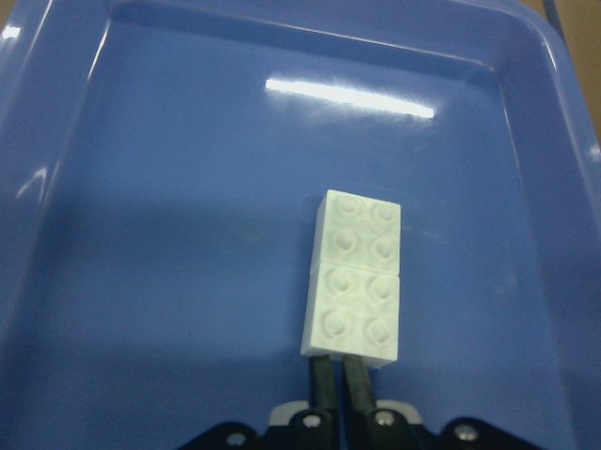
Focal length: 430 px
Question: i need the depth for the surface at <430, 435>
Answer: 4.4 inches

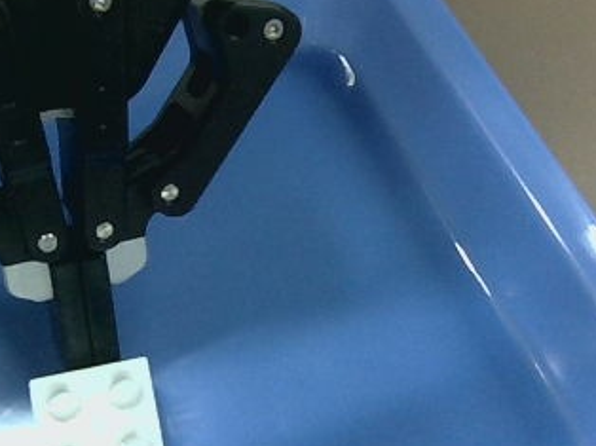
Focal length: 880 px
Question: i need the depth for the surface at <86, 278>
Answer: 8.7 inches

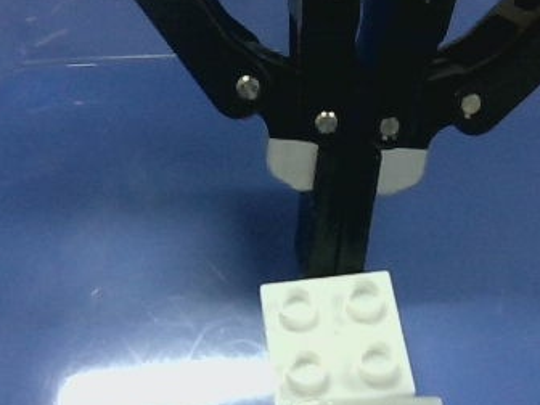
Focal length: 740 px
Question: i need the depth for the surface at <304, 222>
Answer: 7.5 inches

